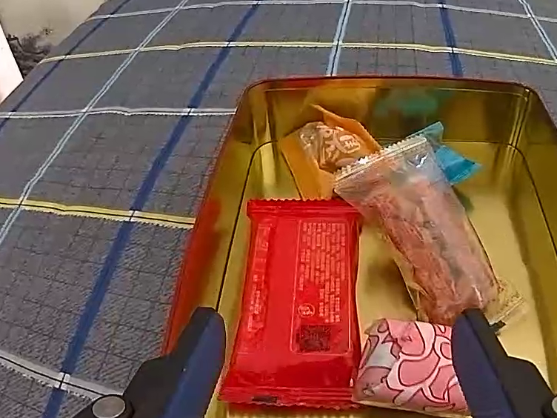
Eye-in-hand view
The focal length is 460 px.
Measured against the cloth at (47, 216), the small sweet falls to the right in the image.
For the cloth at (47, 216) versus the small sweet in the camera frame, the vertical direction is up.
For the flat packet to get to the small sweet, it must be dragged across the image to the right.
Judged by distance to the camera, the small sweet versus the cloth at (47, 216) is closer.
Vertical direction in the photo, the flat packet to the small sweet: down.
